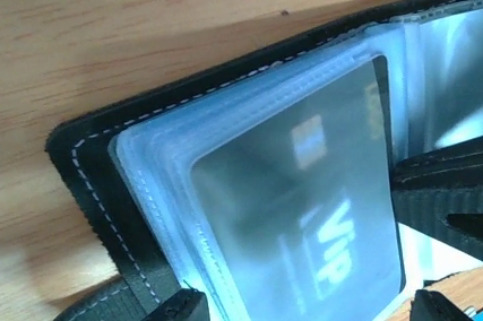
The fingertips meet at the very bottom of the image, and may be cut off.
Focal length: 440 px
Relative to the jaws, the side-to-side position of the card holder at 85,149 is 4cm left.
